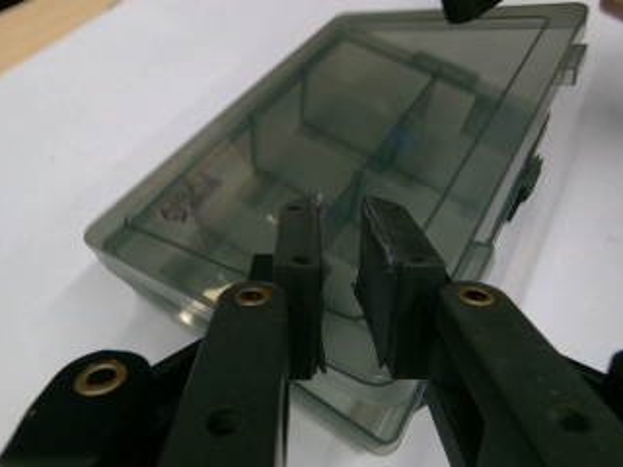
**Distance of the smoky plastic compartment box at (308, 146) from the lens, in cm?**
25 cm

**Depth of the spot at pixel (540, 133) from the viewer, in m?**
0.22 m

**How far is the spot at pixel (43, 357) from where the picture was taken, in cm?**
18 cm

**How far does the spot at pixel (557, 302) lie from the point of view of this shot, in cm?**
21 cm

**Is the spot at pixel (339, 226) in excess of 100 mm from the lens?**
yes

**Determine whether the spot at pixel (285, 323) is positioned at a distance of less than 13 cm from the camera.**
yes

